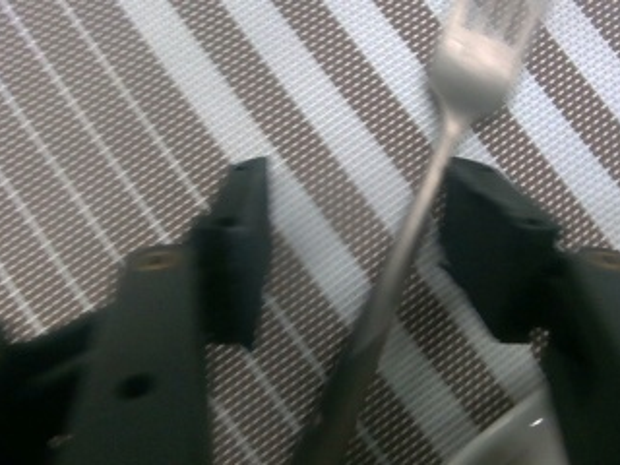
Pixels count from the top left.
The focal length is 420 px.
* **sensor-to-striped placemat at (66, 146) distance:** 11.3 cm
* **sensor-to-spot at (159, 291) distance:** 6.9 cm
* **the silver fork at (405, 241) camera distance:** 10.3 cm
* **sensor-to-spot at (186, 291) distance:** 6.9 cm
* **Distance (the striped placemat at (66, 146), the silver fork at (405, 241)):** 9.1 cm
